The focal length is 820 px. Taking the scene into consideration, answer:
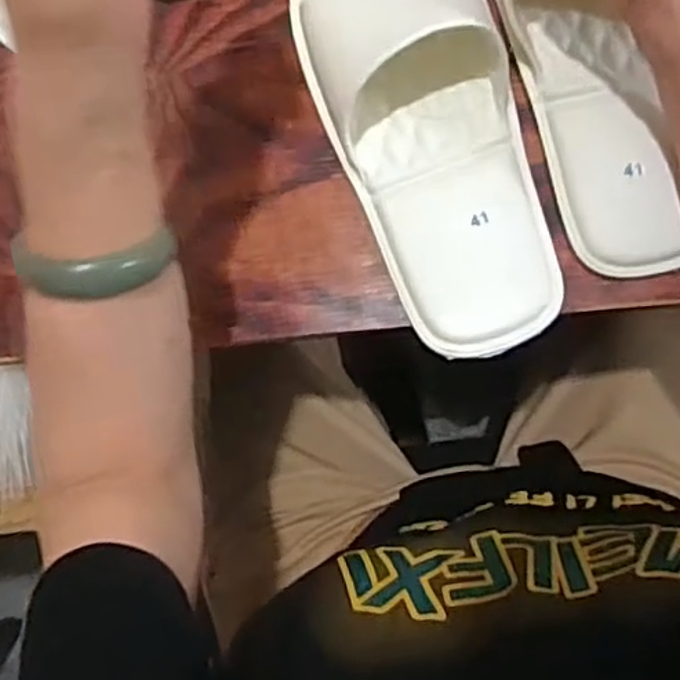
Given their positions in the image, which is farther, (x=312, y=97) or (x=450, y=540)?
(x=312, y=97)

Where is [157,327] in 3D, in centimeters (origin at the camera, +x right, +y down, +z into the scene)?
(-8.2, -0.6, 37.2)

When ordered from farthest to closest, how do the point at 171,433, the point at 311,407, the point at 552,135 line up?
the point at 311,407 > the point at 552,135 > the point at 171,433

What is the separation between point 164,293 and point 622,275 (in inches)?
9.30

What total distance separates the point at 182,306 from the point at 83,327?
0.049 metres

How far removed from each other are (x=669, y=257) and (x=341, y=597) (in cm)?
24.3

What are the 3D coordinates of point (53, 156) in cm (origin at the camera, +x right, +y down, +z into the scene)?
(-10.5, -6.7, 30.4)

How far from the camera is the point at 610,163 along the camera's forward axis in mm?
424

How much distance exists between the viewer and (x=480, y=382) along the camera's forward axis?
1.094 metres

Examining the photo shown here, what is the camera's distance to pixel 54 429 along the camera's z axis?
14.39 inches

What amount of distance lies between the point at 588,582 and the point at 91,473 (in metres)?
0.218

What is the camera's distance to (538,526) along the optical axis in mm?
368

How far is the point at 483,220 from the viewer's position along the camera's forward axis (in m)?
0.429

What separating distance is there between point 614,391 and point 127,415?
15.23 inches

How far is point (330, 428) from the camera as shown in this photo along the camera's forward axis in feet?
2.089

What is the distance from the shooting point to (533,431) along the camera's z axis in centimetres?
63.6

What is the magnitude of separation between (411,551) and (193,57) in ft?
1.016

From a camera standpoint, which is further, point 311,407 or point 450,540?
point 311,407

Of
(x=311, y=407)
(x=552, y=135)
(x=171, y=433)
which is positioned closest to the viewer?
(x=171, y=433)

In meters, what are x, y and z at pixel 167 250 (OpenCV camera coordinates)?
(-0.075, -0.039, 0.361)

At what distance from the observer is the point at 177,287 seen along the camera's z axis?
377 millimetres

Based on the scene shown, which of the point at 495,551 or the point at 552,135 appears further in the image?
the point at 552,135

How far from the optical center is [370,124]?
1.472ft
